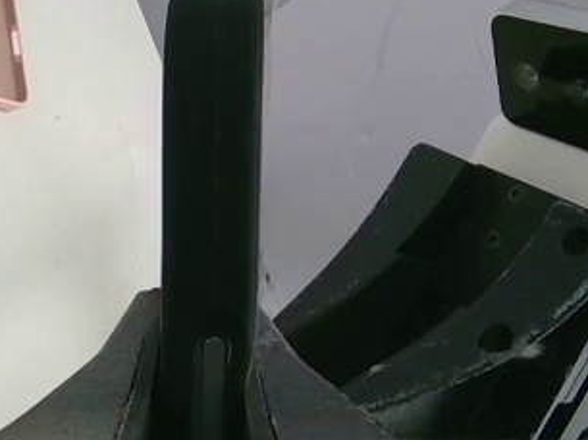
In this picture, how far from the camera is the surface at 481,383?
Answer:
214 millimetres
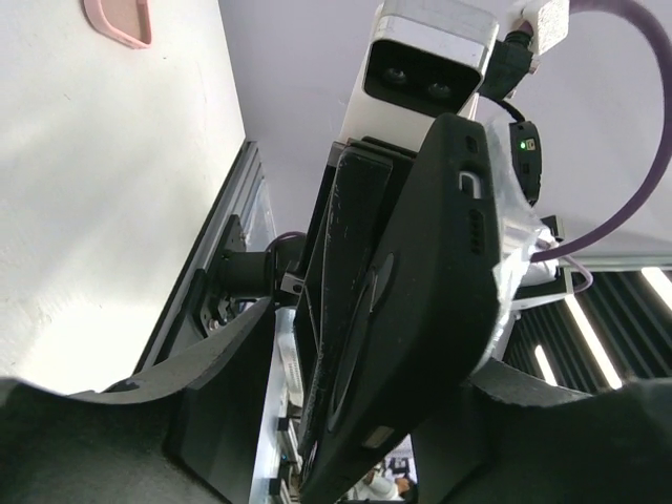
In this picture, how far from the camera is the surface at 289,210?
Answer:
843 millimetres
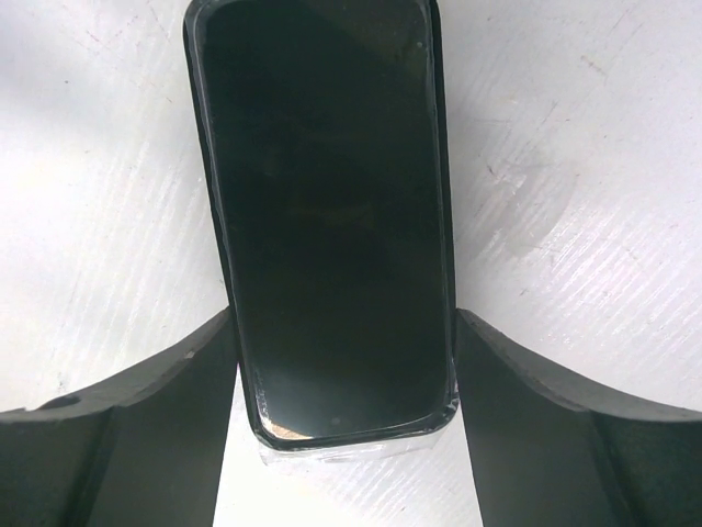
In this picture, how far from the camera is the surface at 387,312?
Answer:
141 millimetres
